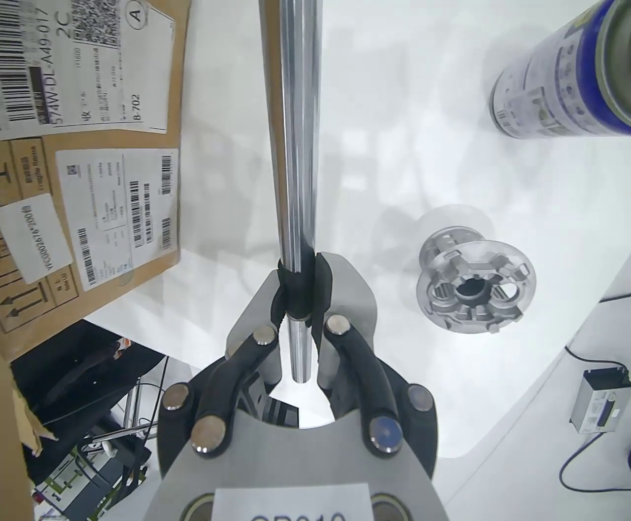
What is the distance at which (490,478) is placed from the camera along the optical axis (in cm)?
101.9

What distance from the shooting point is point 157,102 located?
0.17 metres

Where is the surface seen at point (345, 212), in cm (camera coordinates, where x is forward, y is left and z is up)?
(18.7, -3.2, 3.8)

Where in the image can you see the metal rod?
(293,148)

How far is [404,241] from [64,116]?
0.737ft

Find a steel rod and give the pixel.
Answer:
(291, 122)

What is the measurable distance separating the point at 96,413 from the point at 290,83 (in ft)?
3.48

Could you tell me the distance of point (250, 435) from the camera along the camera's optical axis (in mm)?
62

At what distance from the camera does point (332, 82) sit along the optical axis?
0.495 feet

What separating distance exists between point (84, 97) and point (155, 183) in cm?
8.0

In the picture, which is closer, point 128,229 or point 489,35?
point 489,35

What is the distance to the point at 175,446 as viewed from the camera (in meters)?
0.06

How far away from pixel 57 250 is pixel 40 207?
0.03 metres

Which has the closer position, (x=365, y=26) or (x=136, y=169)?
(x=365, y=26)

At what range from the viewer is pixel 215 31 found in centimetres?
15.8

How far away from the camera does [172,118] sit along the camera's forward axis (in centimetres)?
18.7

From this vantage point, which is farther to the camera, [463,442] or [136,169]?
[463,442]

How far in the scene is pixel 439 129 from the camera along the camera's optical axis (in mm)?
144

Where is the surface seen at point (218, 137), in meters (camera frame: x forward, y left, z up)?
(0.193, 0.071, 0.103)
